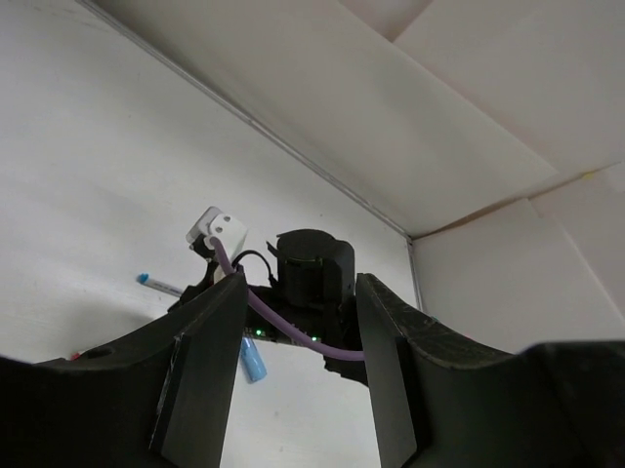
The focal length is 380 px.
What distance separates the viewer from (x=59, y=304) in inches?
16.08

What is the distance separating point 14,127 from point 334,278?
42.2 centimetres

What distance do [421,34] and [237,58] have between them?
13.06 inches

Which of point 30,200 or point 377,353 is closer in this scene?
point 377,353

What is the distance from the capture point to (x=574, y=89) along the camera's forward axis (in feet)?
2.333

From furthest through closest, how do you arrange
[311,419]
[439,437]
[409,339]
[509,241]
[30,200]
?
[509,241] → [311,419] → [30,200] → [409,339] → [439,437]

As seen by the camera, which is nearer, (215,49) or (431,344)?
(431,344)

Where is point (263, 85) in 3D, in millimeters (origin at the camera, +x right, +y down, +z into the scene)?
(-103, -307, 756)

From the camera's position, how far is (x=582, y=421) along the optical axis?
3.0 centimetres

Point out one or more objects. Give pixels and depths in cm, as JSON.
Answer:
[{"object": "capsule", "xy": [254, 360], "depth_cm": 55.0}, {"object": "blue-tipped pen", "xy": [157, 283], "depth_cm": 49.2}]

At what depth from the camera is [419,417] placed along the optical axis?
0.210 ft

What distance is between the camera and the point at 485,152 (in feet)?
2.844

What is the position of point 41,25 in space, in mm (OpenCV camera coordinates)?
(-381, -298, 527)

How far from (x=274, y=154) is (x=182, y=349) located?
0.761 meters

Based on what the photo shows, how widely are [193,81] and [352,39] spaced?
0.301 m

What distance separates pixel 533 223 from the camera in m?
0.996

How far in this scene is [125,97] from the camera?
583 mm

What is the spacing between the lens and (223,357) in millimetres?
113
